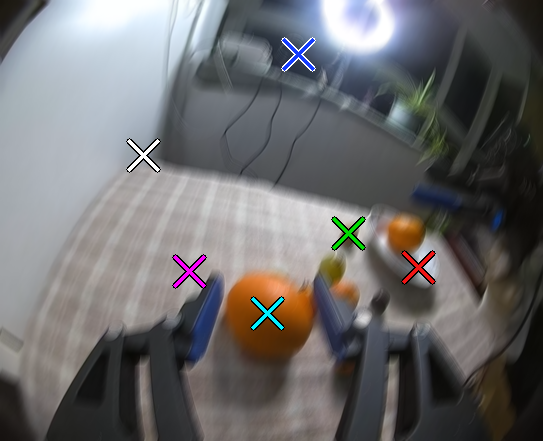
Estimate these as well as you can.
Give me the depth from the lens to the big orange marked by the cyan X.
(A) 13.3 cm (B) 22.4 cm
A

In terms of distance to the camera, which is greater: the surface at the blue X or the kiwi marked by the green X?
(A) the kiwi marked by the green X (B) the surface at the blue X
B

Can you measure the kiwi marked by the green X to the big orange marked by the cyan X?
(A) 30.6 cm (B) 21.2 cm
B

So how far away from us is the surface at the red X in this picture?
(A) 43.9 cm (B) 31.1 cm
B

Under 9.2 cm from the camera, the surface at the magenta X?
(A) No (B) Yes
A

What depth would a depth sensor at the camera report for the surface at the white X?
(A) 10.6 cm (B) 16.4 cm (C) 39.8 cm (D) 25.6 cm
C

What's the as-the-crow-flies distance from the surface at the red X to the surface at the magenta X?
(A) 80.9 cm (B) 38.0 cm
B

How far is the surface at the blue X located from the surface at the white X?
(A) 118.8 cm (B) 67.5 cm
A

